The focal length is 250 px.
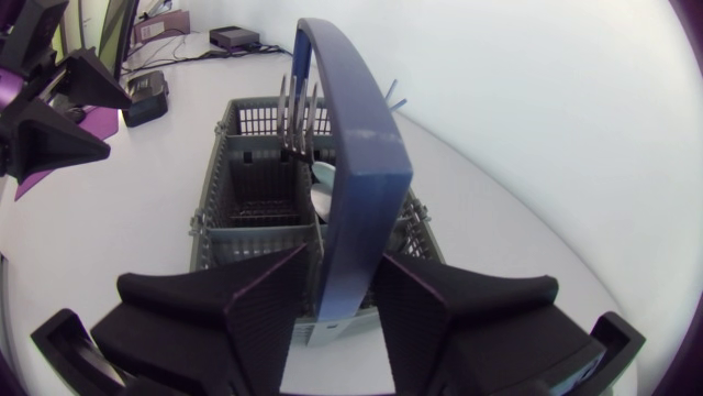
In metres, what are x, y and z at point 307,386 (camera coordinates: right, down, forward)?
(-0.030, 0.175, 0.164)

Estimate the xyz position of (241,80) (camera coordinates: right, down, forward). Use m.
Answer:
(-0.247, -0.257, 0.542)

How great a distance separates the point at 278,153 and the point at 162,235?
174mm

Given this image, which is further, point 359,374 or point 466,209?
point 466,209

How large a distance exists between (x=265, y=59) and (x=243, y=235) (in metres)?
0.685

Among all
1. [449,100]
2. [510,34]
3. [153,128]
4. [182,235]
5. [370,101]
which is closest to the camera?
[370,101]

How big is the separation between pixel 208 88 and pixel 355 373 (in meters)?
0.603

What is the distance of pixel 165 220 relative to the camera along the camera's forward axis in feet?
0.823

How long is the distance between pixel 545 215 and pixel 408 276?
498 mm

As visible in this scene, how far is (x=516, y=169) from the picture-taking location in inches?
15.63

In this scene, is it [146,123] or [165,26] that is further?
[165,26]

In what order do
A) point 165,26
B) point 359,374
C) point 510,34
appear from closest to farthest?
1. point 359,374
2. point 510,34
3. point 165,26

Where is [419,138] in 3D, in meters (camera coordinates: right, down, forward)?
(0.154, -0.094, 0.475)

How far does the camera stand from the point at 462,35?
364 millimetres

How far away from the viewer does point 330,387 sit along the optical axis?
0.166 meters

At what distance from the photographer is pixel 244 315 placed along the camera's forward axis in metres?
0.043

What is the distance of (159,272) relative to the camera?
0.676ft

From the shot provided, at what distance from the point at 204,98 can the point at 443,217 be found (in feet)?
1.698

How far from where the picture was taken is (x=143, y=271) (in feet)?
0.654

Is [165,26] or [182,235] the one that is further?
[165,26]

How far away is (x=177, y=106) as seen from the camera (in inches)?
16.95

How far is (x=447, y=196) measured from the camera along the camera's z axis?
0.368 meters

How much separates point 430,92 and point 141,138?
57.7cm
